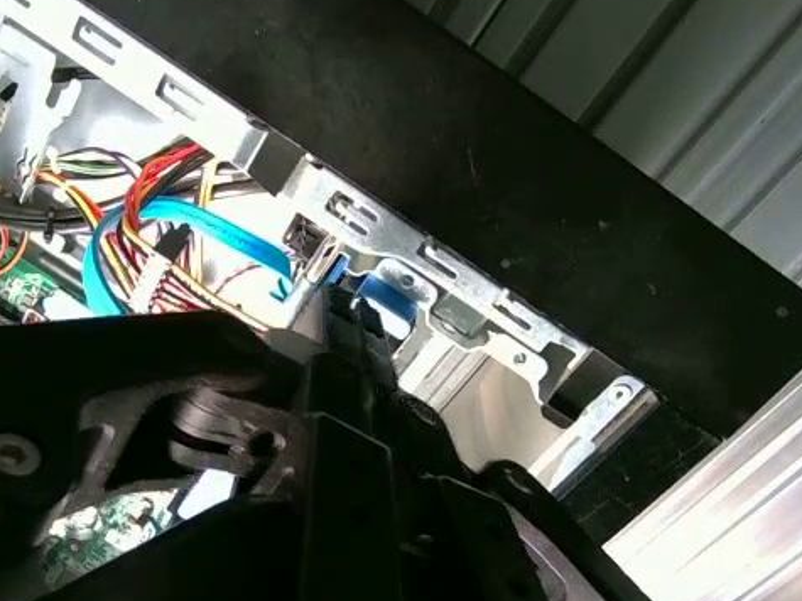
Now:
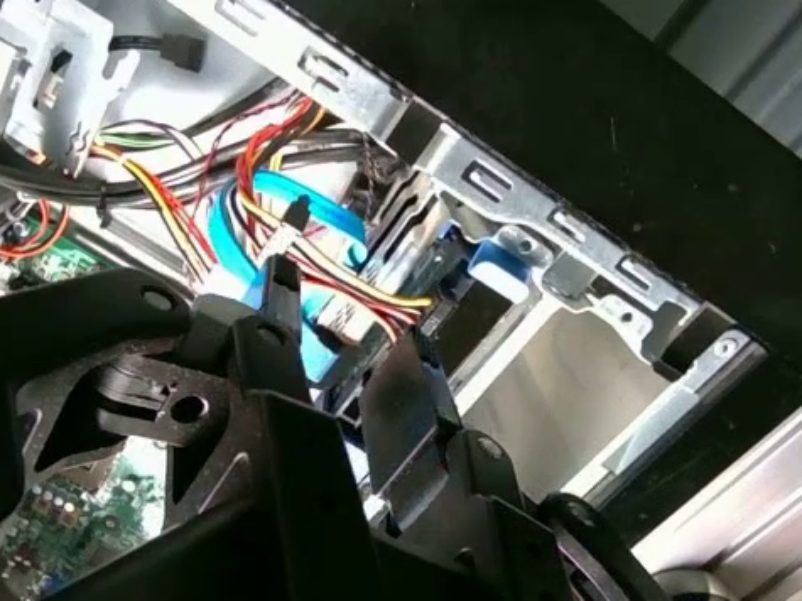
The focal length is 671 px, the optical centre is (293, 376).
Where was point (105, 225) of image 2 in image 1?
[68, 251]
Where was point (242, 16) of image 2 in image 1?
[99, 44]
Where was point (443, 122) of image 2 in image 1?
[302, 152]
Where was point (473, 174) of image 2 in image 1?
[338, 205]
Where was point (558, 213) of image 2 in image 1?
[427, 247]
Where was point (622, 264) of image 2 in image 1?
[499, 301]
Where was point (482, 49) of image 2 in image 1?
[329, 78]
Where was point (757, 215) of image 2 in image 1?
[632, 253]
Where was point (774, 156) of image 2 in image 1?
[639, 189]
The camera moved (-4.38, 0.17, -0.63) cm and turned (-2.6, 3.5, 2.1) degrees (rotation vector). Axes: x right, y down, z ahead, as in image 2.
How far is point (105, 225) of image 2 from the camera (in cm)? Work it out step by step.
Same point in image 1: (68, 251)
Lens distortion: small
Without the rotation = (68, 251) rotated by (2.6, -3.5, -2.1) degrees = (14, 225)
Shift in x = 14 − 105 = -91 px
Pixels from centre = 14 − 293 = -279 px
Depth = (focal length × move right − pixels from centre × move ahead) ÷ shift = (671 × (-4.38) − (-279) × (-0.63)) ÷ (-91) = (-2938.98 − 175.77) ÷ (-91) = -3114.75 ÷ (-91) = 34.2 cm
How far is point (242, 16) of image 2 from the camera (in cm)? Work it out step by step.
Same point in image 1: (99, 44)
Lens distortion: small
Without the rotation = (99, 44) rotated by (2.6, -3.5, -2.1) degrees = (35, 6)
Shift in x = 35 − 242 = -207 px
Pixels from centre = 35 − 293 = -258 px
Depth = (focal length × move right − pixels from centre × move ahead) ÷ shift = (671 × (-4.38) − (-258) × (-0.63)) ÷ (-207) = (-2938.98 − 162.54) ÷ (-207) = -3101.52 ÷ (-207) = 15.0 cm
